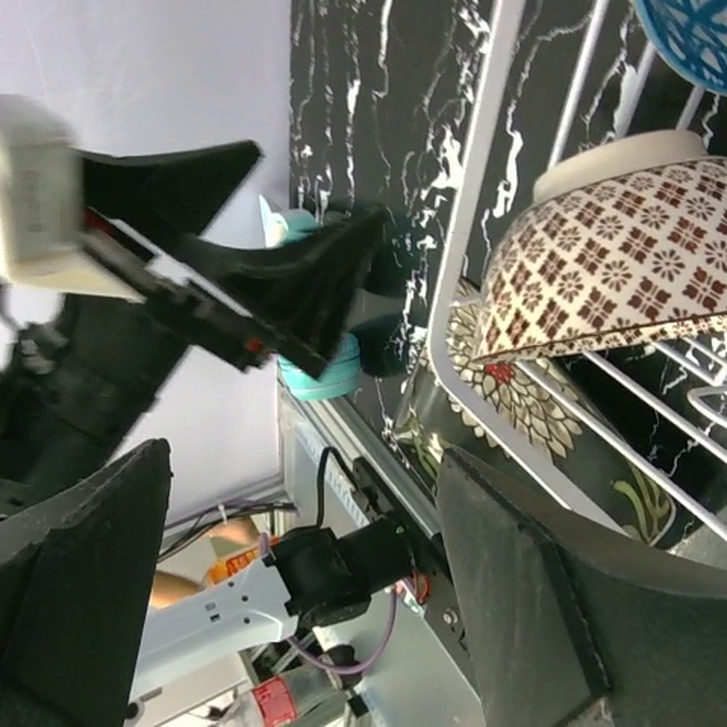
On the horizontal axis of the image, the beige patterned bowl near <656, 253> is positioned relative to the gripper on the right.
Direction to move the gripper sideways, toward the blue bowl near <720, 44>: right.
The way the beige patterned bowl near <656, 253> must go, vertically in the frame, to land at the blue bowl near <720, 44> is up.
